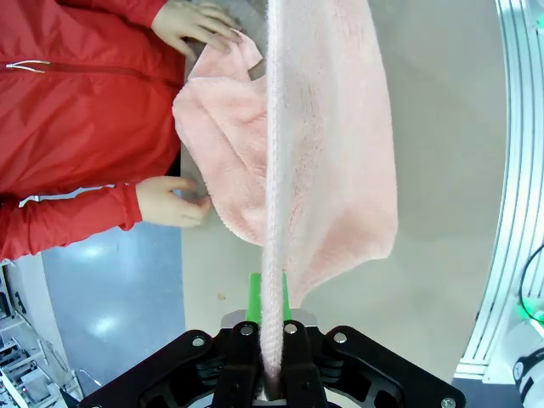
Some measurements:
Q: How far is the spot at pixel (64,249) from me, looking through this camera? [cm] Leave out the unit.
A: 237.8
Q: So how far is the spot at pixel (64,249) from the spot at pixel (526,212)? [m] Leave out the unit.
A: 3.110
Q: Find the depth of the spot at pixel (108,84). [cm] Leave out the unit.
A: 41.4
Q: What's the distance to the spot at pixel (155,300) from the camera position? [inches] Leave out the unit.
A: 76.9
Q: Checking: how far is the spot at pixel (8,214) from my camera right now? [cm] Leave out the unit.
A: 37.2
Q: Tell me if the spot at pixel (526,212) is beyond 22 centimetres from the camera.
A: Yes.
